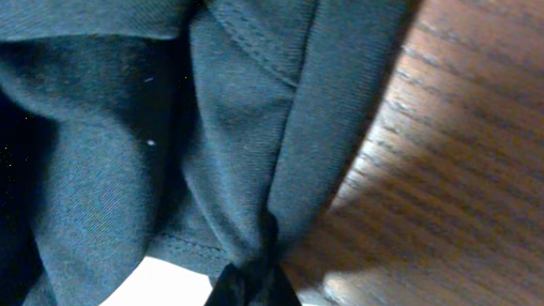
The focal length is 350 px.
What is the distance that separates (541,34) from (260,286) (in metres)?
0.075

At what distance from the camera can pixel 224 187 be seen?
0.081 metres

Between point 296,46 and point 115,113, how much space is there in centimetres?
3.7

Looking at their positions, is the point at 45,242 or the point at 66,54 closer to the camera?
the point at 66,54

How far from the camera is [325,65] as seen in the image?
0.224 feet

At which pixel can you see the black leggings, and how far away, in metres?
(107, 133), 0.068 metres

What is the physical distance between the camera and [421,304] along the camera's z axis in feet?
0.262

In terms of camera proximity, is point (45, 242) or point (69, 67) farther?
point (45, 242)

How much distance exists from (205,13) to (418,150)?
51 mm

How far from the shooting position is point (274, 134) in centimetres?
7.5

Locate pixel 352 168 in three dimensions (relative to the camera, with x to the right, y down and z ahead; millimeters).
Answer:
(18, 3, 77)

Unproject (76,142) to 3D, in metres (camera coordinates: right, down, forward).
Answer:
(-0.041, -0.002, 0.071)

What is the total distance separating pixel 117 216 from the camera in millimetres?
76

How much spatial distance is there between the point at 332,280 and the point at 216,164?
0.042 meters

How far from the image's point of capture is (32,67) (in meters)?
0.062

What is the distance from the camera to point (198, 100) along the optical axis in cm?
7.6

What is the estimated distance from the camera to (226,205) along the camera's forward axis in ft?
0.271
